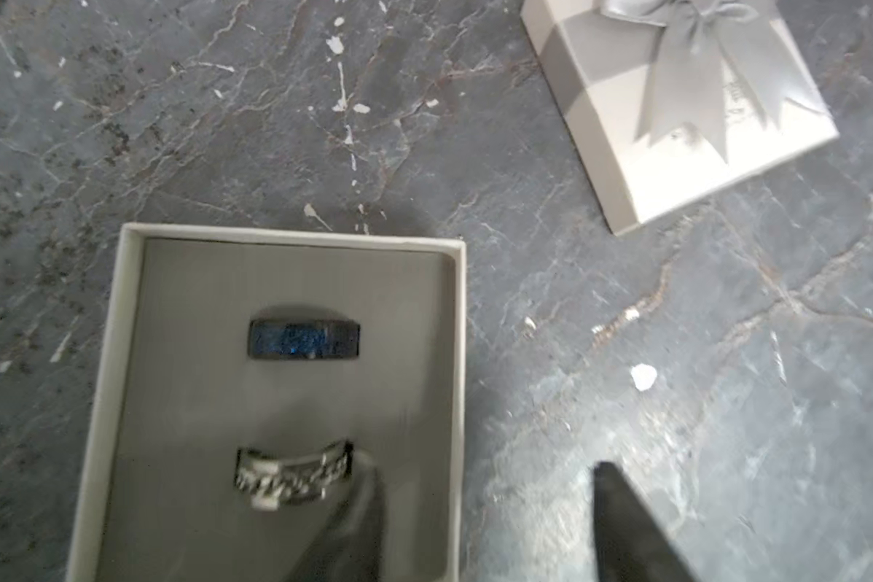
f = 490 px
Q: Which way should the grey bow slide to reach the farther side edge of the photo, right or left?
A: left
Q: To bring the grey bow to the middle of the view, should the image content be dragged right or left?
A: left
